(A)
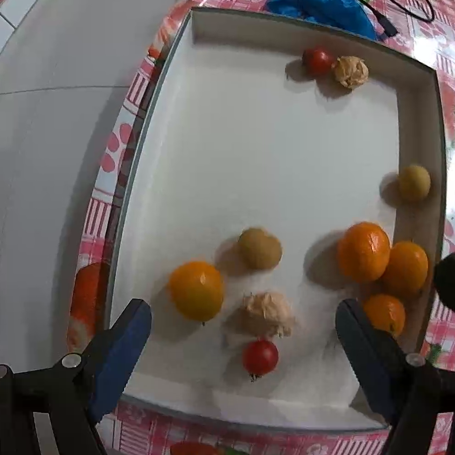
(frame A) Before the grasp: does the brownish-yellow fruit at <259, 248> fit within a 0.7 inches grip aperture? no
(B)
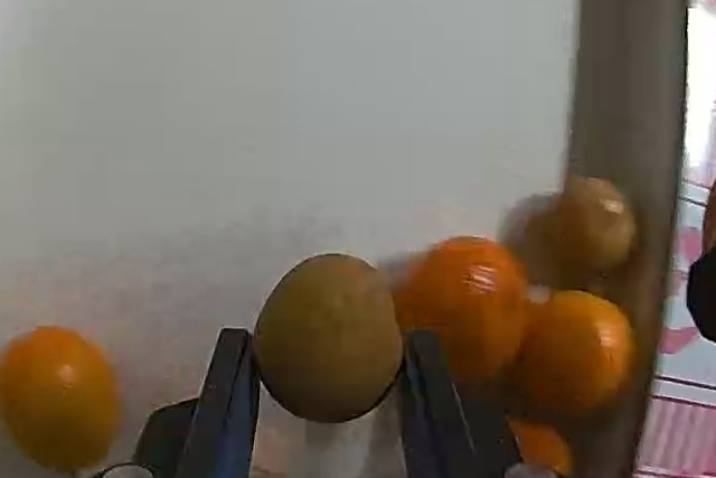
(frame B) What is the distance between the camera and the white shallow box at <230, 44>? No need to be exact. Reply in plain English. About 8 inches from the camera.
